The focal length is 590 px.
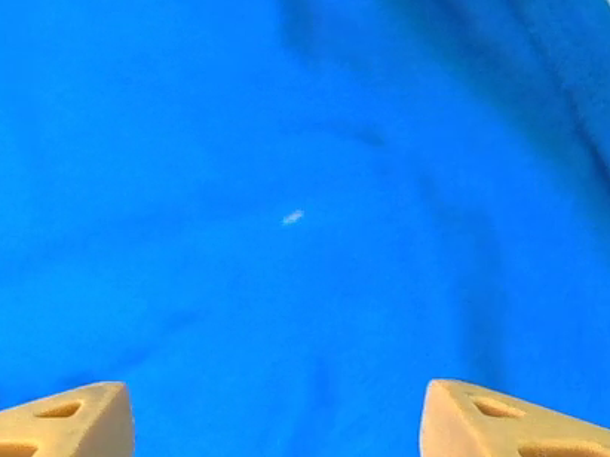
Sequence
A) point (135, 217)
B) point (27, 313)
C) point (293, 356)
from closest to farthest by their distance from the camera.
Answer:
1. point (293, 356)
2. point (135, 217)
3. point (27, 313)

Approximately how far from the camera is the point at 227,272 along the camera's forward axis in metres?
0.208

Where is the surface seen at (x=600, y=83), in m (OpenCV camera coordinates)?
(0.071, -0.035, 0.142)

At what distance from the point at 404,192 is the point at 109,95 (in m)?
0.129

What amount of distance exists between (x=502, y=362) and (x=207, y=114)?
0.122 meters

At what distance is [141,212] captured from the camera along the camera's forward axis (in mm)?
226

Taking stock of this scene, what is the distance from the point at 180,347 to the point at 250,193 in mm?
71

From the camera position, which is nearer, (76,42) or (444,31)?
(444,31)

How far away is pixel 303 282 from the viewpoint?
0.193 metres

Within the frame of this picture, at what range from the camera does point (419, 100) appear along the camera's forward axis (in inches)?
6.38

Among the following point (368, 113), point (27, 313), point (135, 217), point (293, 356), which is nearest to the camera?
point (368, 113)

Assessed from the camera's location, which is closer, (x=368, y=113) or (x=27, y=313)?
(x=368, y=113)

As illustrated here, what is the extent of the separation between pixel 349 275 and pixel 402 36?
0.073 meters

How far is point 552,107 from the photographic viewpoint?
0.147 metres

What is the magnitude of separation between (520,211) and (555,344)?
0.036 metres

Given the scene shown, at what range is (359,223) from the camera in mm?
179

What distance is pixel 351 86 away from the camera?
0.564ft

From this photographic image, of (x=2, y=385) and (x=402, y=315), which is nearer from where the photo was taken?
(x=402, y=315)

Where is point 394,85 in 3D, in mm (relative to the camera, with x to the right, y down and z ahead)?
(25, -41, 166)

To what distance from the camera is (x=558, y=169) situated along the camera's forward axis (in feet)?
0.488

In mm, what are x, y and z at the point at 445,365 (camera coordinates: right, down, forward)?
(40, 39, 172)

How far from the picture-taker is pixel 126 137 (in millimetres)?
225

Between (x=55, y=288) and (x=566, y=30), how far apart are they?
0.225 m
